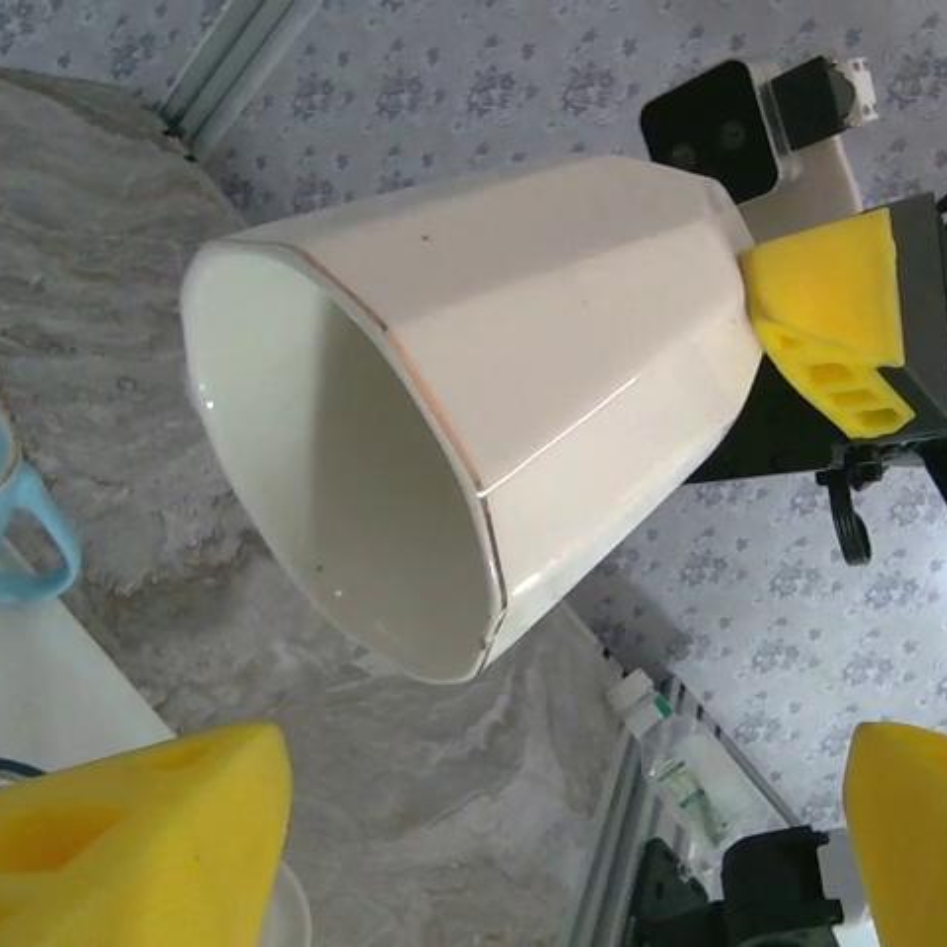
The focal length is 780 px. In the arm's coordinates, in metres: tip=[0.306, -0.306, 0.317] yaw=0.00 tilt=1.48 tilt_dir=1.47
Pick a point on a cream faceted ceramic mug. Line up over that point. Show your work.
Cream faceted ceramic mug: at (456, 379)
Where the gripper would land: below the picture
Error right in the picture ≈ -0.035 m
Error up in the picture ≈ 0.034 m
Picture right, in the arm's axes = (cos(yaw), sin(yaw)) = (cos(0.00), sin(0.00)) = (1.000, 0.000)
Picture up, in the arm's axes = (-sin(yaw), cos(yaw)) = (0.000, 1.000)
Move = error right · picture right + error up · picture up = -0.035 · (1.000, 0.000) + 0.034 · (0.000, 1.000) = (-0.035, 0.034) m
Target = tip + move = (0.306, -0.306) + (-0.035, 0.034) = (0.271, -0.272) m
Length of the move = √((-0.035)² + 0.034²) = 0.049 m
Lined up already (within 0.02 m)? 0.049 ≥ 0.02, so no
